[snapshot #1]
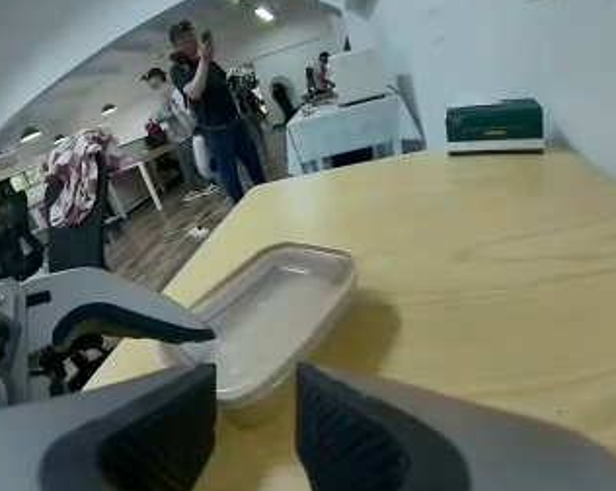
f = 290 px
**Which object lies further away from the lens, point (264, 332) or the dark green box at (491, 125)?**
dark green box at (491, 125)

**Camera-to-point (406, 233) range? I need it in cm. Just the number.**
33.9

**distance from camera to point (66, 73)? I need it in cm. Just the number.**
256.0

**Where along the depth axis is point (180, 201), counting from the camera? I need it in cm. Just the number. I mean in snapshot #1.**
382.8

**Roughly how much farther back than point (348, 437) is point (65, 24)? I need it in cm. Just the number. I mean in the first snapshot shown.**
214.4

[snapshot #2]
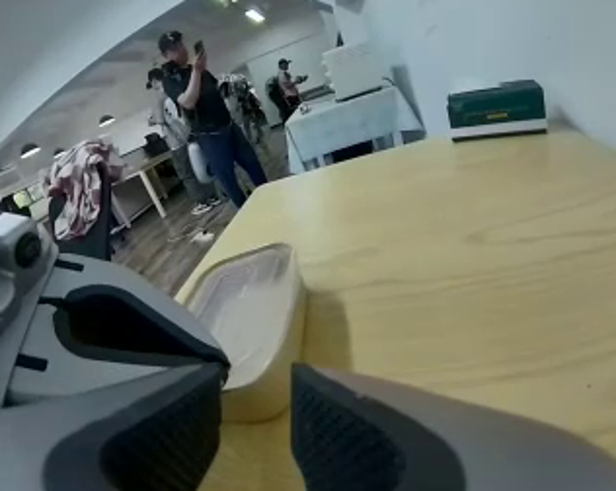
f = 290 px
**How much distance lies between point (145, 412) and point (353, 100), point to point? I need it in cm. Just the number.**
159.9

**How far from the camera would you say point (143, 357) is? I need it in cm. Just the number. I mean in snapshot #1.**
26.2

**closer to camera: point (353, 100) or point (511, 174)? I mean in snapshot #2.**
point (511, 174)

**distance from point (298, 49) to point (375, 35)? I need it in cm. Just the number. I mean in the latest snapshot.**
294.5

